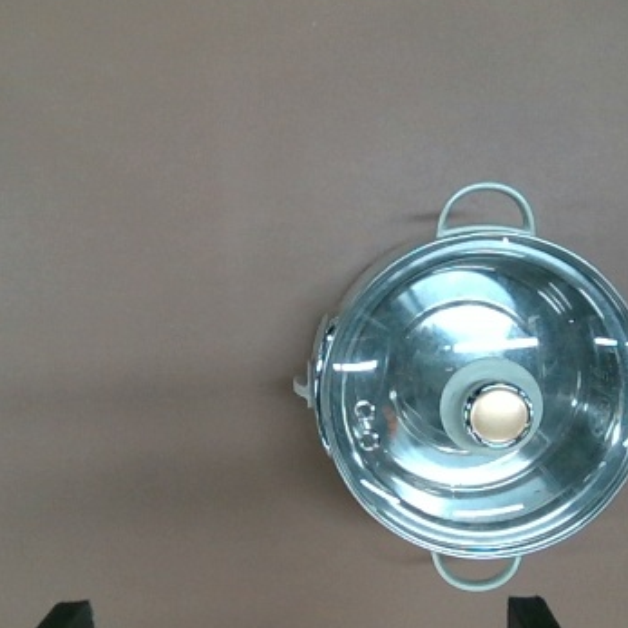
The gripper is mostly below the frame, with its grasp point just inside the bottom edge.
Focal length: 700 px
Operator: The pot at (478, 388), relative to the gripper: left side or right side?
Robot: right
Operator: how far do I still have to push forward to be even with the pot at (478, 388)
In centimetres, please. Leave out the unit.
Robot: 30.3
